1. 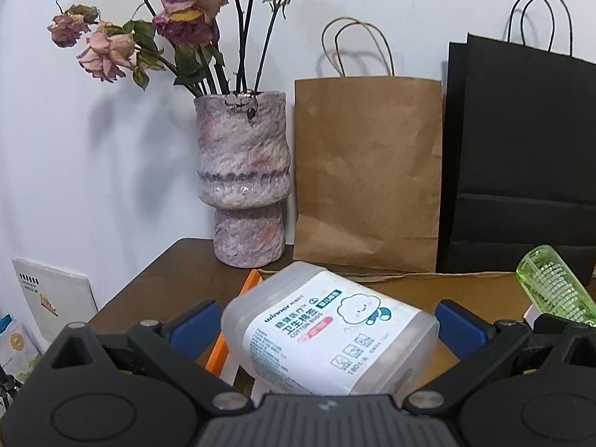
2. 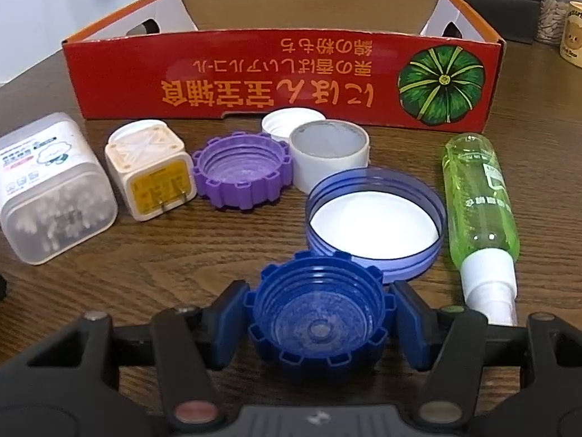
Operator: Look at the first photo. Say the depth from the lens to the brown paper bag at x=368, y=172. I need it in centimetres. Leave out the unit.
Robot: 44.9
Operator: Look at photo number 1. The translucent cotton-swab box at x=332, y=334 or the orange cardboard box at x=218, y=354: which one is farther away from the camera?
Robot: orange cardboard box
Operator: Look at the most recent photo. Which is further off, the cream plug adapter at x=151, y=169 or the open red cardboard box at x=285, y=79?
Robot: open red cardboard box
